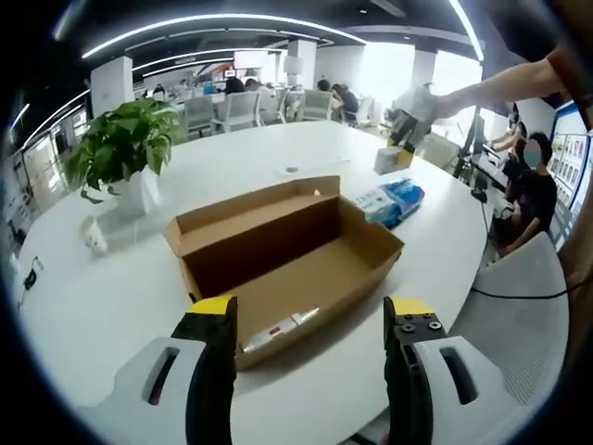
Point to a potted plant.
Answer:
[120,153]

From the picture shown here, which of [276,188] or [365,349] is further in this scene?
[276,188]

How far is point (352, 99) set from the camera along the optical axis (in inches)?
118.71

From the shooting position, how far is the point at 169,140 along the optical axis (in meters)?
0.414

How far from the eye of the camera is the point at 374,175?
24.99 inches

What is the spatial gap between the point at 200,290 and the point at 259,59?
3.651 meters

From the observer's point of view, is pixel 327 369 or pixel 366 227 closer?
pixel 327 369

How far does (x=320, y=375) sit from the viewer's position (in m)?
0.196

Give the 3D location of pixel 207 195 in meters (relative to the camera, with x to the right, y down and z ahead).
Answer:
(-0.266, -0.056, 0.488)

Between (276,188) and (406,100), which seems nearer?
(406,100)

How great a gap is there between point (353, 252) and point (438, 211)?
0.356 meters

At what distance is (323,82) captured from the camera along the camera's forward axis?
293.1 cm

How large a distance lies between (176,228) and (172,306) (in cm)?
14.7

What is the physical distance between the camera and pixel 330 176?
37.7cm

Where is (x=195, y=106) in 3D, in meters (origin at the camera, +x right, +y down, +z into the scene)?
(-1.655, -1.653, 2.288)

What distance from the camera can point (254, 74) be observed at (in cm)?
333.1

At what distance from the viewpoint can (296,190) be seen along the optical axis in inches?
18.95

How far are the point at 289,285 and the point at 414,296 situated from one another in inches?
8.87
